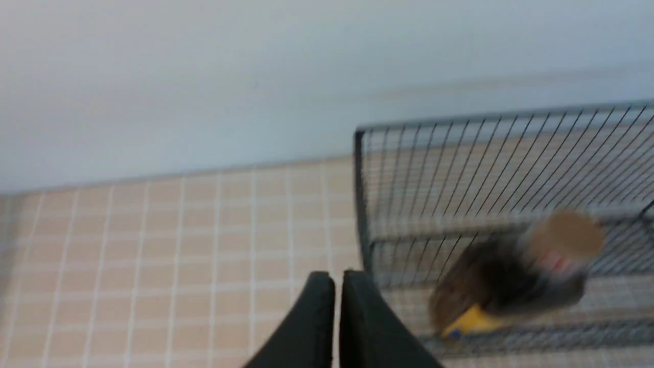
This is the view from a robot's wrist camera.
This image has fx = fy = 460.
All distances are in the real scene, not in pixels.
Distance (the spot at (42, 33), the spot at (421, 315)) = 471 mm
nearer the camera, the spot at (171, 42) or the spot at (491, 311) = The spot at (491, 311)
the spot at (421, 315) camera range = 523 mm
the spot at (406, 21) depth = 447 mm
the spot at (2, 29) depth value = 407 mm
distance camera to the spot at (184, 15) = 415 mm
